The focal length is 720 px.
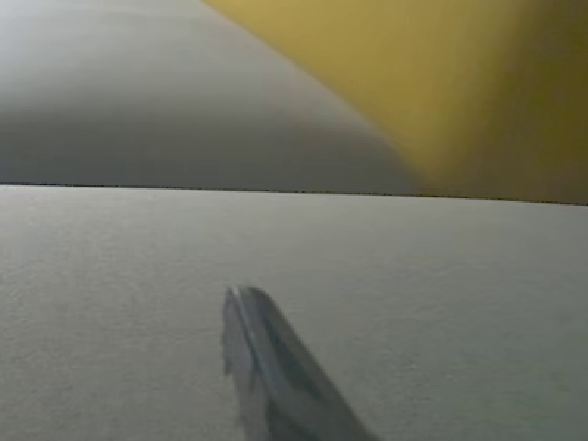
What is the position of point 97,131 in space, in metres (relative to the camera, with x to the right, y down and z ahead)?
(-0.182, -0.084, 0.668)

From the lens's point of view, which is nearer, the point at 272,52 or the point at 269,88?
the point at 269,88

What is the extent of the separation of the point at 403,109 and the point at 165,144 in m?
0.302

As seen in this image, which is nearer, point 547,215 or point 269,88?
point 547,215

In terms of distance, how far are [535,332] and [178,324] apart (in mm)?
190

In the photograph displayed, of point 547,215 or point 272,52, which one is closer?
point 547,215

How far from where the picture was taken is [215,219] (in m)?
0.456

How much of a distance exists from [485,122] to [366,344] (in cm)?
47.2

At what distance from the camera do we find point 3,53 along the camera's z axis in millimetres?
752

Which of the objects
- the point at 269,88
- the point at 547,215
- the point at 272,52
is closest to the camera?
the point at 547,215

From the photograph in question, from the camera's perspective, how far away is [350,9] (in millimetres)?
978

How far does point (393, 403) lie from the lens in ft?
1.110

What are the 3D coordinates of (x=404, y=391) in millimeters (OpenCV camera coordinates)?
(46, 76, 348)

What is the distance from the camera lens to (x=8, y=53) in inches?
29.73

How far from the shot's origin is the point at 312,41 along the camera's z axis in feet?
3.460

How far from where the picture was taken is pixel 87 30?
2.990ft

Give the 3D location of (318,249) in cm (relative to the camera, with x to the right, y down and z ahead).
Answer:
(1.2, 1.7, 44.8)

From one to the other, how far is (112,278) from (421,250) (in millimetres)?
201

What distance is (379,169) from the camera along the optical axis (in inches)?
31.87

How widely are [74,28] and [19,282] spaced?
2.095 feet

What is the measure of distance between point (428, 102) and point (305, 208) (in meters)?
0.384

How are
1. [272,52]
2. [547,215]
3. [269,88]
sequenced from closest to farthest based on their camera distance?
[547,215] < [269,88] < [272,52]

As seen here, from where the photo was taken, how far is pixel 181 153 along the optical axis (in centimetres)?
70.2
